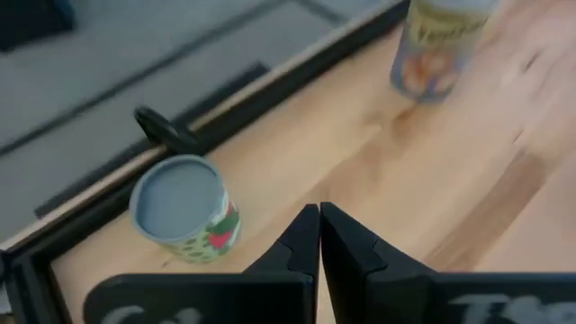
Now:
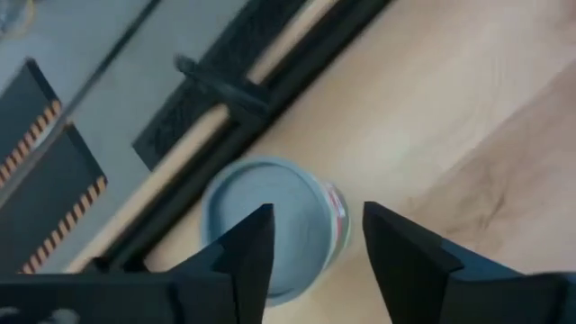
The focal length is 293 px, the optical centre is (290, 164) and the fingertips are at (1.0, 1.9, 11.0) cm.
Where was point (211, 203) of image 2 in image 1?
[143, 188]
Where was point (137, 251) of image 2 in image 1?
[43, 250]
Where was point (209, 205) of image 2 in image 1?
[141, 188]
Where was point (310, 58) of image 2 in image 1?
[231, 121]
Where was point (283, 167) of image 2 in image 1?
[204, 166]
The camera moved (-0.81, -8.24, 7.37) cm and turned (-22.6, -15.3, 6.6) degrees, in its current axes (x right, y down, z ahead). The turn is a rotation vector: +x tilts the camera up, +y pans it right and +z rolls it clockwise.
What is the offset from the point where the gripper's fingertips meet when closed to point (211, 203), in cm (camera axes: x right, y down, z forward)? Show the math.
Match in image 1: (143, 188)
Lens distortion: small
Corrected for the turn = (143, 188) rotated by (22.6, 15.3, -6.6) degrees = (225, 84)
Disparity in y = 84 - 203 = -119 px
Pixels from centre = 84 - 164 = -80 px
Depth = (focal length · move down - pixels from centre · move ahead) / disparity = (293 · (-8.24) - (-80) · 7.37) / (-119) = (-2414.32 - (-589.6)) / (-119) = -1824.72 / (-119) = 15.3 cm
Right of the camera = (x - centre x) · depth / focal length = (211 - 290) · 15.3 / 293 = -4.1 cm
Down from the camera = (y - centre y) · depth / focal length = (203 - 164) · 15.3 / 293 = 2.0 cm
Offset = (right, down, depth) - fingertips = (-4.1, 2.0, 15.3) - (1.0, 1.9, 11.0) = (-5.1, 0.1, 4.3) cm
Is that point where the fingertips would close? no
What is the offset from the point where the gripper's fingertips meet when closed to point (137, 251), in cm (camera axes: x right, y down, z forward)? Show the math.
Match in image 1: (43, 250)
Lens distortion: small
Corrected for the turn = (43, 250) rotated by (22.6, 15.3, -6.6) degrees = (165, 146)
Disparity in y = 146 - 251 = -105 px
Pixels from centre = 146 - 164 = -18 px
Depth = (focal length · move down - pixels from centre · move ahead) / disparity = (293 · (-8.24) - (-18) · 7.37) / (-105) = (-2414.32 - (-132.66)) / (-105) = -2281.66 / (-105) = 21.7 cm
Right of the camera ≈ -11.5 cm
Down from the camera ≈ 6.5 cm
Offset = (right, down, depth) - fingertips = (-11.5, 6.5, 21.7) - (1.0, 1.9, 11.0) = (-12.5, 4.6, 10.7) cm
Is that point where the fingertips would close? no
